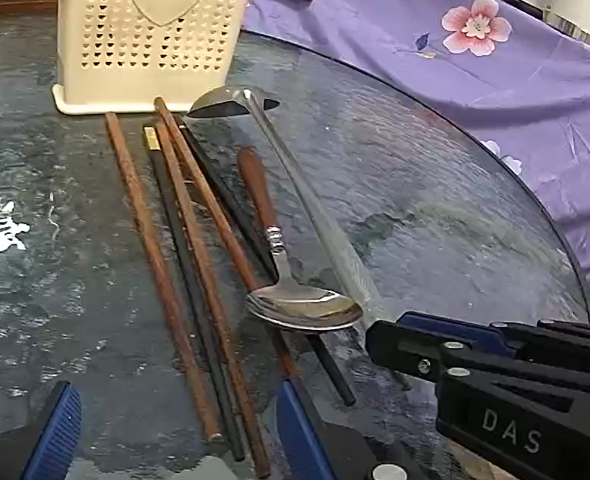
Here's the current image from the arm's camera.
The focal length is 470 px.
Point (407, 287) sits 255 millimeters from the camera.
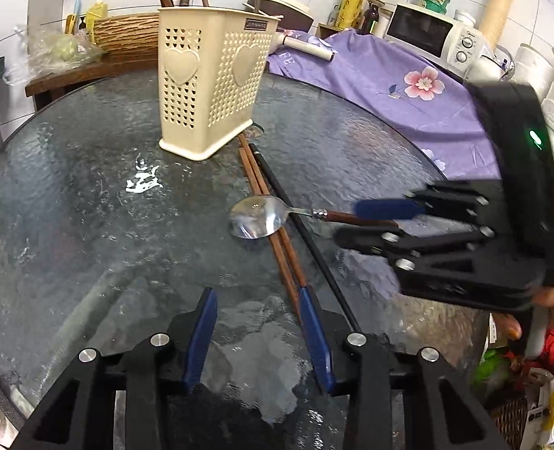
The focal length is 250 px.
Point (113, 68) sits 501 millimeters from the camera.
